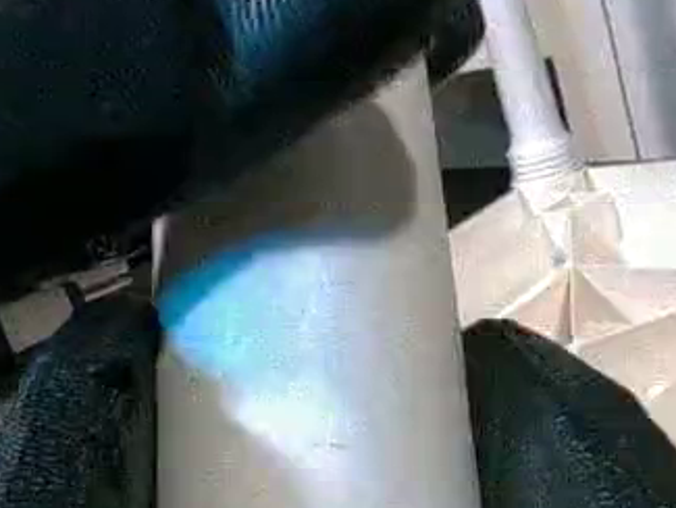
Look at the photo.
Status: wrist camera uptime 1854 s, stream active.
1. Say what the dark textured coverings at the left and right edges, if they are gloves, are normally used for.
Protecting the hands
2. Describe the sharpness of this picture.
The picture is soft and blurry, with little fine detail.
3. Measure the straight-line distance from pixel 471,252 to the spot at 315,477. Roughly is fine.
about 0.48 m
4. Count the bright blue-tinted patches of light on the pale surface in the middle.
One
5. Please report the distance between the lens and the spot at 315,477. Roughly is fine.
about 0.08 m
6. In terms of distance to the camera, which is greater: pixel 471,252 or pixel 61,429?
pixel 471,252
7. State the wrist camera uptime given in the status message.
The wrist camera uptime is 1854 s.
